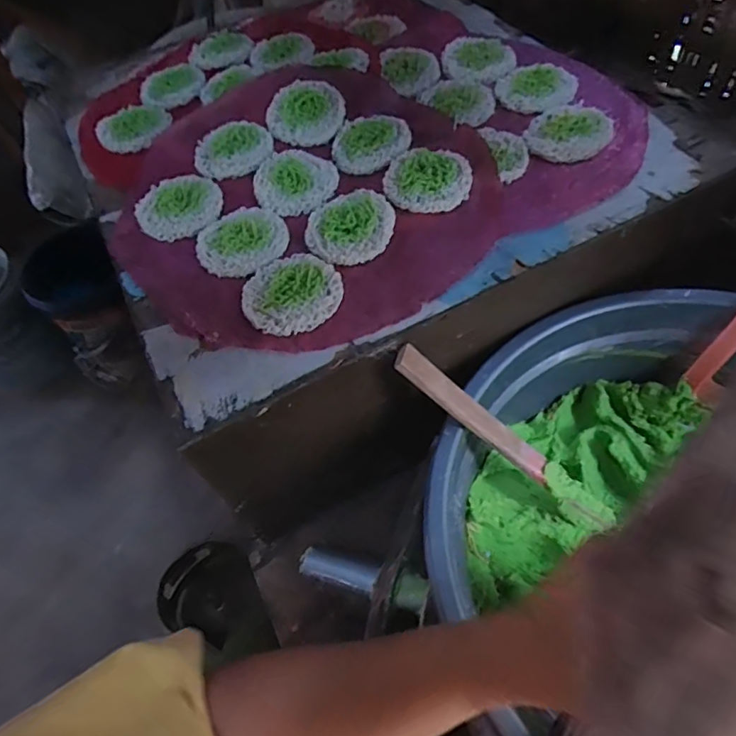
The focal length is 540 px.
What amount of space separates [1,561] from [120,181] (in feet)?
4.158

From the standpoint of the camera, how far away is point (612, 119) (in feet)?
1.653

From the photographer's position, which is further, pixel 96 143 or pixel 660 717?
pixel 96 143

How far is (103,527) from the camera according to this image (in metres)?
1.395

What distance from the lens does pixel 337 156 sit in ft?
1.715

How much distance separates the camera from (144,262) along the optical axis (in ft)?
1.570

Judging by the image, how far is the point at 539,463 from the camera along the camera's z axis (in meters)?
0.449

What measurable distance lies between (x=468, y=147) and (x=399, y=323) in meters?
0.205

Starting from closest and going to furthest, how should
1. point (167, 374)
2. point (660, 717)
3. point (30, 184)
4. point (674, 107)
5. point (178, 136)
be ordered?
1. point (660, 717)
2. point (167, 374)
3. point (178, 136)
4. point (674, 107)
5. point (30, 184)

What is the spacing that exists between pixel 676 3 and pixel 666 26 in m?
0.028

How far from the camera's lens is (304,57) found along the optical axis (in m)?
0.608

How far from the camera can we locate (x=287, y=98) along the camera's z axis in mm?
550

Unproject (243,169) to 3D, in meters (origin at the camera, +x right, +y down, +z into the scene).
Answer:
(-0.118, -0.187, 0.513)

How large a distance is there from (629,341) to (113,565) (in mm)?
1349

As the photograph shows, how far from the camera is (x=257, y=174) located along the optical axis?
0.507 meters

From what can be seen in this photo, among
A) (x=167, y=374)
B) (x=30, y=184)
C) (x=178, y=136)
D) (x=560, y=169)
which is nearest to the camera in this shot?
(x=167, y=374)

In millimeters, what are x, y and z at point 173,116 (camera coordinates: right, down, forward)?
(-212, -275, 593)

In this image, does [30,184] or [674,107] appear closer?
[674,107]

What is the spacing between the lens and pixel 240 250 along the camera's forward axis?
18.10 inches

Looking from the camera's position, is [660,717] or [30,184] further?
[30,184]

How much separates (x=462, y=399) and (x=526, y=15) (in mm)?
781

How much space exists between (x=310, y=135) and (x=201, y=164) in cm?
11.0

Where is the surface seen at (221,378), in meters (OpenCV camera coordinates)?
(-0.107, 0.008, 0.399)
